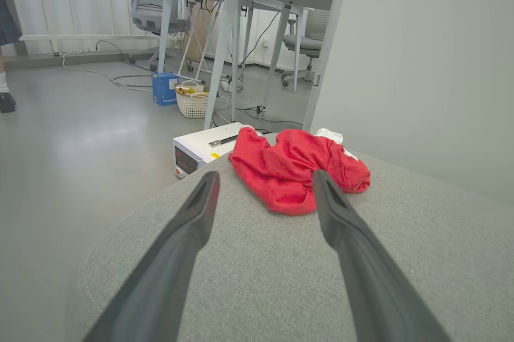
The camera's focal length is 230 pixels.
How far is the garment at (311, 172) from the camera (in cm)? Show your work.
Actual span ≈ 19.7 cm
Edges: (233, 168), (370, 175)
Apparent span = √((370 - 233)² + (175 - 168)²) = 137 px
Distance = focal length · actual span / apparent span = 230 · 19.7 / 137 = 33.1 cm
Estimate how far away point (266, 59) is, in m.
3.13
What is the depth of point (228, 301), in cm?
21.6
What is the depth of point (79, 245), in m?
0.64
